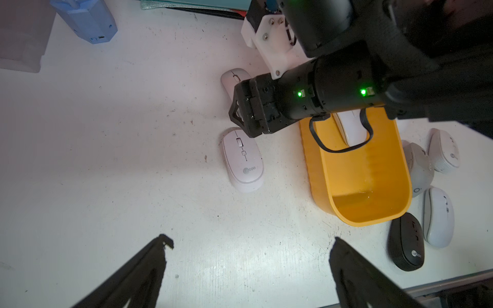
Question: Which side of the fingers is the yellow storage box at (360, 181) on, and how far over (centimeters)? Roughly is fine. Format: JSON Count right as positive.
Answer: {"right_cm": 23}

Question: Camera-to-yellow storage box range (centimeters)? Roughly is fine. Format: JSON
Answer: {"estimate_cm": 34}

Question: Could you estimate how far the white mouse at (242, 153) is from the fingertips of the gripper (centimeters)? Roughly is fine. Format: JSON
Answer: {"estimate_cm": 19}

